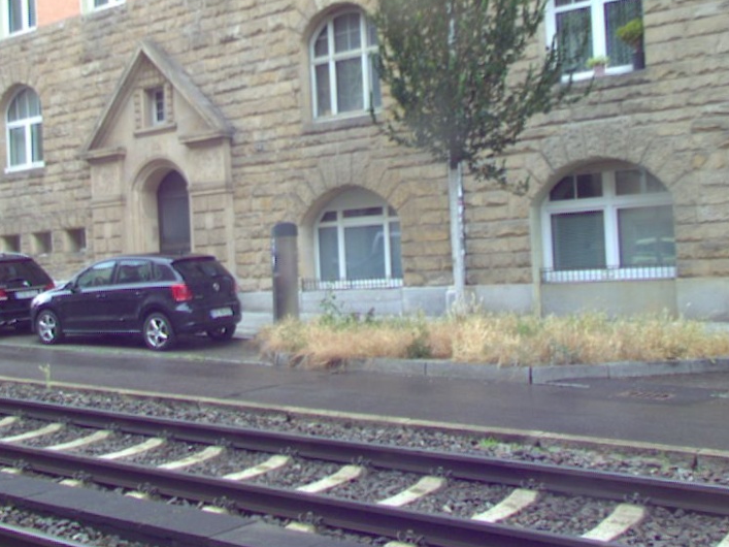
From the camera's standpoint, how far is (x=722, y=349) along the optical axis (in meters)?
12.4

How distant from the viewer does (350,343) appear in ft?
43.2

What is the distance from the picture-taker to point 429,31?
14136 millimetres

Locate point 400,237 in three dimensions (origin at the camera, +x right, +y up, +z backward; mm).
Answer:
(605, 627, -18968)

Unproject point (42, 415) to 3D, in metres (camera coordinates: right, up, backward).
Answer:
(-3.04, -1.31, -9.45)

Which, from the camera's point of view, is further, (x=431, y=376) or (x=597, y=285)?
(x=597, y=285)

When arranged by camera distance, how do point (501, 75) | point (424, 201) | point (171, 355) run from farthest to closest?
point (424, 201), point (171, 355), point (501, 75)

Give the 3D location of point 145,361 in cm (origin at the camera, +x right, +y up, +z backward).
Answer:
(-315, -123, -1453)

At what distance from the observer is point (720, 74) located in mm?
15264

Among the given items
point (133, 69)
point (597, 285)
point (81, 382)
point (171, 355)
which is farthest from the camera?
point (133, 69)

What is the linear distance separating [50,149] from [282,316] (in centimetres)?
946

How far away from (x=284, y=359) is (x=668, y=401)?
201 inches

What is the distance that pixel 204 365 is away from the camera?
13.9 meters

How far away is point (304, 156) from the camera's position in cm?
1923

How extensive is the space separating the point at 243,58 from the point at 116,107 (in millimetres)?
3455

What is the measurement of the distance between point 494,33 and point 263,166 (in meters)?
7.14

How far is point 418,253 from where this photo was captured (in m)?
18.0

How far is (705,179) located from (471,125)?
433cm

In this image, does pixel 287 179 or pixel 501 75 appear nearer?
pixel 501 75

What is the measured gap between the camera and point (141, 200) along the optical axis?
21.8m

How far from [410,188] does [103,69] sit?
8189 mm

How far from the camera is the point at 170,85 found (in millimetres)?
20624

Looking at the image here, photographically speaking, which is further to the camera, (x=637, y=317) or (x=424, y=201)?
(x=424, y=201)
